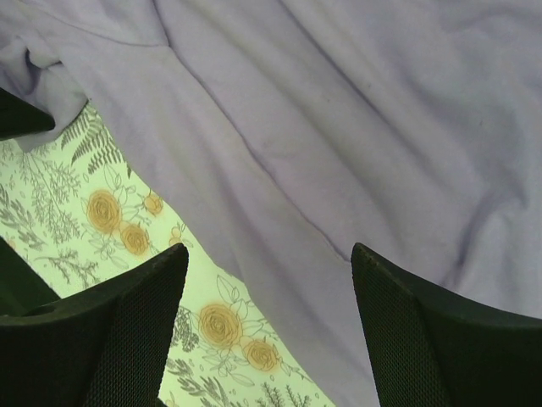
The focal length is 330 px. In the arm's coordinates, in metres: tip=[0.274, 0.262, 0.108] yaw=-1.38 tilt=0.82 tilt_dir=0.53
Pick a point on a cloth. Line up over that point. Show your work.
Cloth: at (303, 129)
Where the gripper would land: (314, 220)
Offset right in the image ≈ -0.007 m
Offset up in the image ≈ 0.063 m
Image right, in the arm's axes = (cos(yaw), sin(yaw)) = (cos(-1.38), sin(-1.38)) = (0.190, -0.982)
Image up, in the arm's axes = (-sin(yaw), cos(yaw)) = (0.982, 0.190)
Move = offset right · image right + offset up · image up = -0.007 · (0.190, -0.982) + 0.063 · (0.982, 0.190) = (0.061, 0.019) m
New position = tip + move = (0.274, 0.262) + (0.061, 0.019) = (0.335, 0.281) m
Length of the move = √(0.061² + 0.019²) = 0.064 m
Lined up before the move (within 0.02 m)? 0.064 ≥ 0.02, so no
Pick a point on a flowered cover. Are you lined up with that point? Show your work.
Flowered cover: at (80, 215)
Where the gripper would land: (314, 220)
Offset right in the image ≈ -0.224 m
Offset up in the image ≈ -0.007 m
Image right, in the arm's axes = (cos(yaw), sin(yaw)) = (cos(-1.38), sin(-1.38)) = (0.190, -0.982)
Image up, in the arm's axes = (-sin(yaw), cos(yaw)) = (0.982, 0.190)
Move = offset right · image right + offset up · image up = -0.224 · (0.190, -0.982) + (-0.007) · (0.982, 0.190) = (-0.049, 0.219) m
New position = tip + move = (0.274, 0.262) + (-0.049, 0.219) = (0.225, 0.481) m
Length of the move = √((-0.049)² + 0.219²) = 0.224 m
Lined up (within 0.02 m)? 0.224 ≥ 0.02, so no
